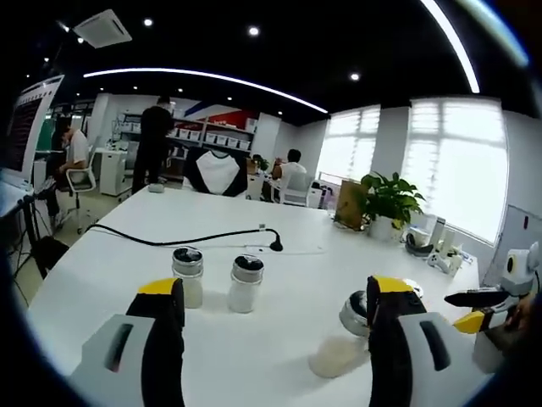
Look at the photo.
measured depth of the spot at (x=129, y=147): 2.08 meters
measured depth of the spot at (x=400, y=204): 0.72 meters
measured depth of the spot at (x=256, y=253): 0.44 meters
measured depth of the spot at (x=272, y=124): 4.92 meters
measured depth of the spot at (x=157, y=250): 0.32 meters
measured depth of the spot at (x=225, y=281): 0.30 meters
